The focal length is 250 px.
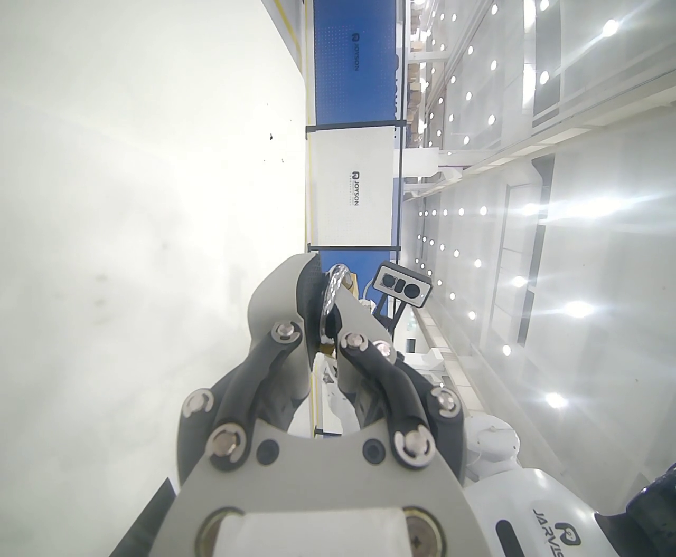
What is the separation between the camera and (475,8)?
3867mm

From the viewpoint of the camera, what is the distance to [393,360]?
0.294 ft

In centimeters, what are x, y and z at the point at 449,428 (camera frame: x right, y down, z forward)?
(3.3, 4.1, 6.7)

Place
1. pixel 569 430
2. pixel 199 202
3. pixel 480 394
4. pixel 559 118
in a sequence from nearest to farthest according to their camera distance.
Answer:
pixel 199 202 < pixel 559 118 < pixel 569 430 < pixel 480 394

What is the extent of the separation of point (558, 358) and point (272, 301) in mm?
5552

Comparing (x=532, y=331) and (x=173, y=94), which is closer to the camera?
(x=173, y=94)

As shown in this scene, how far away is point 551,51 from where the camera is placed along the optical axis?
10.621 ft

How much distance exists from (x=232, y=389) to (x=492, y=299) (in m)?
6.155

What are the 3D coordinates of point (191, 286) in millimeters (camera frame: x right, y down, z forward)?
(-145, 9, 267)

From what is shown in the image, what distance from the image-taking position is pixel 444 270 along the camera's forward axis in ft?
21.353

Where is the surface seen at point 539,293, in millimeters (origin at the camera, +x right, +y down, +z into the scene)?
(3639, 264, 4219)

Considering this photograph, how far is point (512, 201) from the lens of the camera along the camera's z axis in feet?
14.984

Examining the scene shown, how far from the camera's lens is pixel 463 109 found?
5.173 meters

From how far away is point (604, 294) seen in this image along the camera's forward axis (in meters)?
3.260

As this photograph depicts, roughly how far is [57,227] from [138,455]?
0.646ft

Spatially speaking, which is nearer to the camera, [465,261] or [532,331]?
[532,331]

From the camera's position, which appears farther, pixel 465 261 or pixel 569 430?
pixel 465 261

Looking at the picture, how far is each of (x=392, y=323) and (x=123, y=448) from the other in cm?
29.8

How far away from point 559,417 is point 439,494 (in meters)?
5.846

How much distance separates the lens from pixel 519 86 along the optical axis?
149.32 inches

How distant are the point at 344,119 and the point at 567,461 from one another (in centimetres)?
610.4

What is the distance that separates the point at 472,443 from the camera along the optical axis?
54.1cm

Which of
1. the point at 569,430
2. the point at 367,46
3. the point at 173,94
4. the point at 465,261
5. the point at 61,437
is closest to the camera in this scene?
the point at 61,437
